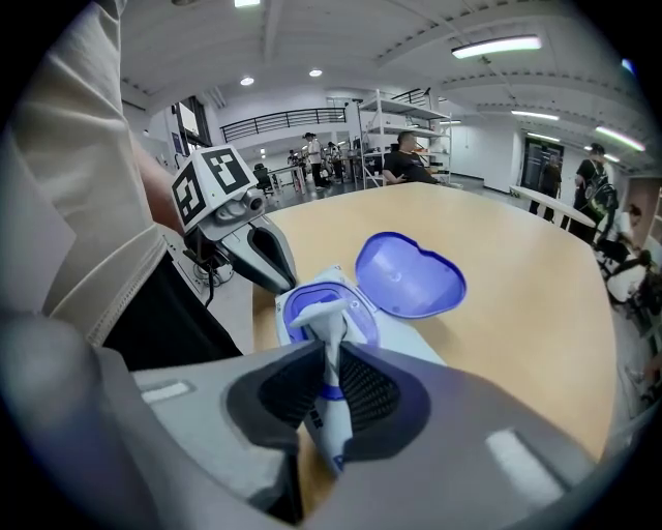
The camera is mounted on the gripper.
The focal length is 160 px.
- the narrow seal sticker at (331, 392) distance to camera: 9 centimetres
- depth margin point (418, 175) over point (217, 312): 27 centimetres
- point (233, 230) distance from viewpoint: 17 centimetres
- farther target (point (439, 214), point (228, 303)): point (228, 303)
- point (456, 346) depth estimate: 13 centimetres
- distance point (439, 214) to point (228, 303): 176 centimetres
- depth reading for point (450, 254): 25 centimetres
